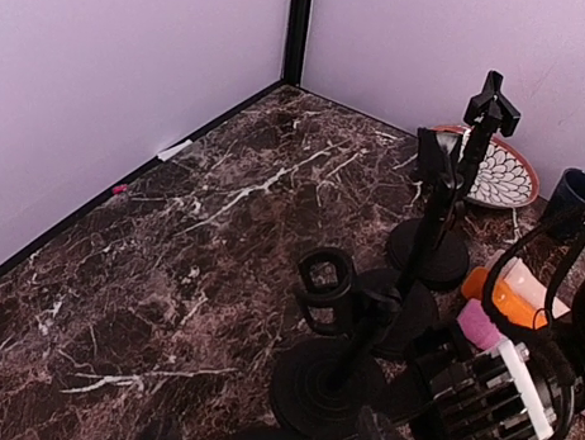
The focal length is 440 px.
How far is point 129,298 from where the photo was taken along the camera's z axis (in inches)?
17.10

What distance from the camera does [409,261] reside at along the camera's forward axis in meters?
0.400

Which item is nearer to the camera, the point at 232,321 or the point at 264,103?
the point at 232,321

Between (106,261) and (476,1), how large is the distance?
2.185ft

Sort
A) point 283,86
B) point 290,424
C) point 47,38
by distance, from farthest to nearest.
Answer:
point 283,86, point 47,38, point 290,424

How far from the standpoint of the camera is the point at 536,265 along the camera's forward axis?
1.772 ft

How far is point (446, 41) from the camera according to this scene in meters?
0.673

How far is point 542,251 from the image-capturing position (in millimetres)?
559

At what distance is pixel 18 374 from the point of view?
13.70 inches

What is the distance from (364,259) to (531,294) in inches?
8.21

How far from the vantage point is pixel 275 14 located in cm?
73.8

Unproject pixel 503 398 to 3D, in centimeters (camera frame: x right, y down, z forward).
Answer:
(6.7, 5.6, 11.8)

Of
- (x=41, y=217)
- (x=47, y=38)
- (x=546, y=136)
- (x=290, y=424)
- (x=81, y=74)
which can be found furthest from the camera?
(x=546, y=136)

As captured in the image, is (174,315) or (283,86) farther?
(283,86)

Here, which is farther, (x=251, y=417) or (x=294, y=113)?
(x=294, y=113)

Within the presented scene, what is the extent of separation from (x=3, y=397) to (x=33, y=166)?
263mm

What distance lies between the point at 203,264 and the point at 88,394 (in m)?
0.195

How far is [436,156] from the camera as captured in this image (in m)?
0.346

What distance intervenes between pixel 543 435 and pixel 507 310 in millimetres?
364

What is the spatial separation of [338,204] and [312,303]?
343mm

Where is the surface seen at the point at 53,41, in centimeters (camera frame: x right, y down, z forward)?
(-25.5, -19.2, 39.1)

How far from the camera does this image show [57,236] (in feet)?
1.578

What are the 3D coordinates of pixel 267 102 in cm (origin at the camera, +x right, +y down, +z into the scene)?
(-4.3, -20.9, 75.3)
